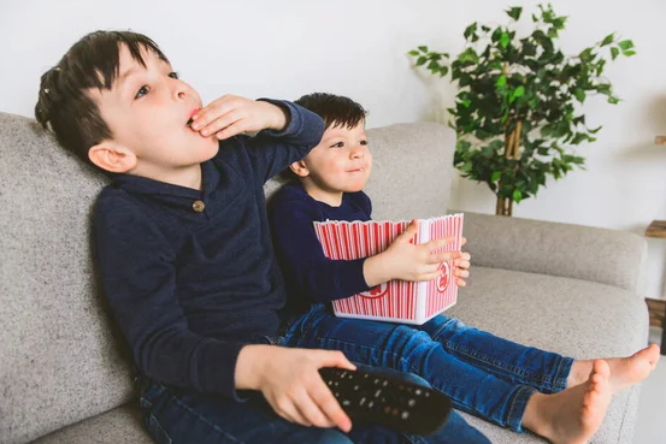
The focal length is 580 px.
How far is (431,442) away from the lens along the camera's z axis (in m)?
0.84

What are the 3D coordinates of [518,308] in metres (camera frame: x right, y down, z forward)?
(0.47, 0.22, 1.46)

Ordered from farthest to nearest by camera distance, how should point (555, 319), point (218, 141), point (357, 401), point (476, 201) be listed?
point (476, 201)
point (555, 319)
point (218, 141)
point (357, 401)

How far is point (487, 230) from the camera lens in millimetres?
1863

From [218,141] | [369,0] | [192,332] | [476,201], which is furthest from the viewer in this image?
[476,201]

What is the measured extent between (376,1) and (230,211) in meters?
1.37

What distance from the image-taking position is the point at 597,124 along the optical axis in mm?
2539

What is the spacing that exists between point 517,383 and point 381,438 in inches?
12.5

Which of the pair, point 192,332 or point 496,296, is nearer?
point 192,332

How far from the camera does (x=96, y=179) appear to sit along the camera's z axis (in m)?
0.94

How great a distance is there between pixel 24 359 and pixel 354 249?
1.90 feet

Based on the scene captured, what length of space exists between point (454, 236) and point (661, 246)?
1.83 metres

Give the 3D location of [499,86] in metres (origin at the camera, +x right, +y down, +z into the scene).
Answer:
(0.59, -0.48, 2.04)

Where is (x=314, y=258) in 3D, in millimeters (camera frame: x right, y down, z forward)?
(-35, 70, 1119)

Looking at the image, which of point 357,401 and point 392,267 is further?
point 392,267

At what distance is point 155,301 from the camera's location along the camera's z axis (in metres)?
0.84

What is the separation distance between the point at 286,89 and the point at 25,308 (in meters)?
1.08

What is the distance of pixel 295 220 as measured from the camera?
1159mm

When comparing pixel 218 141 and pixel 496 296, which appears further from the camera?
pixel 496 296

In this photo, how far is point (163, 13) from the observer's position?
134 centimetres

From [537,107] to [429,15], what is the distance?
0.67 meters

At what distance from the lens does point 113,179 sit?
956mm

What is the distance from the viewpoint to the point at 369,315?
114 cm
